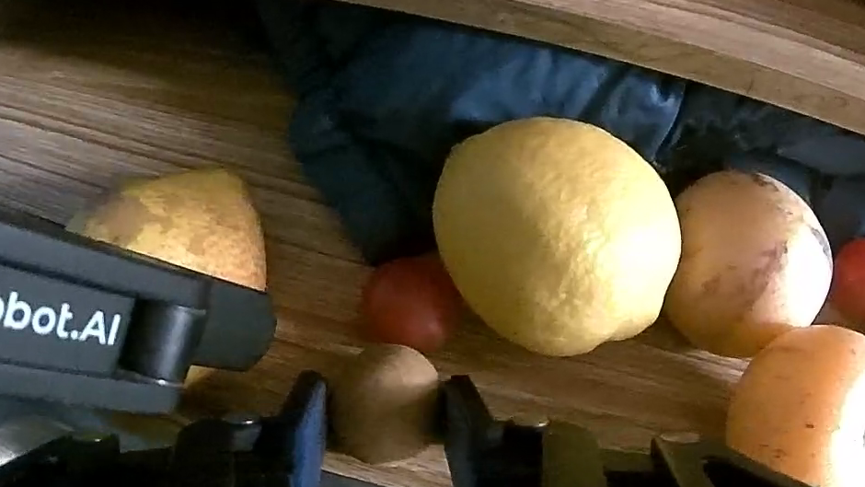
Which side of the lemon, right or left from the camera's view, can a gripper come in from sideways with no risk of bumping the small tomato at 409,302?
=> right
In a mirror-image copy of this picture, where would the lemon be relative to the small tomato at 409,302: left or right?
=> left
